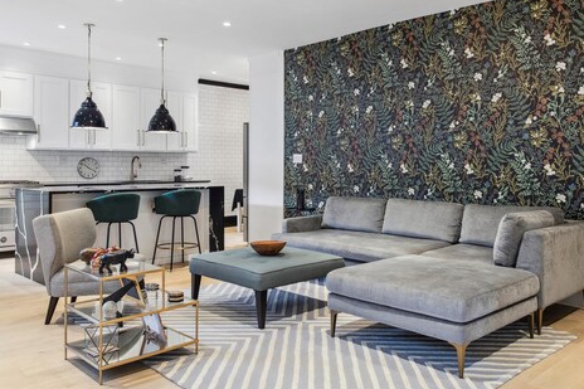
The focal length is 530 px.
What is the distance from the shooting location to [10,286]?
519 cm

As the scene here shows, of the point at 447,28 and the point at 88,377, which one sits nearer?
the point at 88,377

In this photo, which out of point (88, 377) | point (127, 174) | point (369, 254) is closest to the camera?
point (88, 377)

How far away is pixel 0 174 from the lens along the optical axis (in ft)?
23.7

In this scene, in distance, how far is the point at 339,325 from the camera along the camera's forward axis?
12.8 feet

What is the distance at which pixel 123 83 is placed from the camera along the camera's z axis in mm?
8187

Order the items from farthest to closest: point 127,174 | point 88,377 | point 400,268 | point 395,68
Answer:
1. point 127,174
2. point 395,68
3. point 400,268
4. point 88,377

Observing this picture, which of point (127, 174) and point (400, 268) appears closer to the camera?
point (400, 268)

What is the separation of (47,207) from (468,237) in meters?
3.92

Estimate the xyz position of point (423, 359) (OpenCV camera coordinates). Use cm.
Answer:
(79, 99, 323)

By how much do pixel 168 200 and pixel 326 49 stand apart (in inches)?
102

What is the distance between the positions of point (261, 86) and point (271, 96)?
275 millimetres

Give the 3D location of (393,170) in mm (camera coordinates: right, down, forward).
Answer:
(1086, -258, 5701)

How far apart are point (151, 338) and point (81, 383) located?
1.57 ft

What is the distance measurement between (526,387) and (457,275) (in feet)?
2.43

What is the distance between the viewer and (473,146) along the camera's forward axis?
4967 mm

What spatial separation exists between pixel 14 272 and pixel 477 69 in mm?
5215

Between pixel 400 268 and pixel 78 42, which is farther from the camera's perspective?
pixel 78 42

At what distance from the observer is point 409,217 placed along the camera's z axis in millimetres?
5183

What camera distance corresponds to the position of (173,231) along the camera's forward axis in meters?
6.12

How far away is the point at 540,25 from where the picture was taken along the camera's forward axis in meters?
4.46

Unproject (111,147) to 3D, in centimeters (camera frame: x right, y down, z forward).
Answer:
(-270, -70, 803)

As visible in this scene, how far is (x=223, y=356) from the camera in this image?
10.7 ft
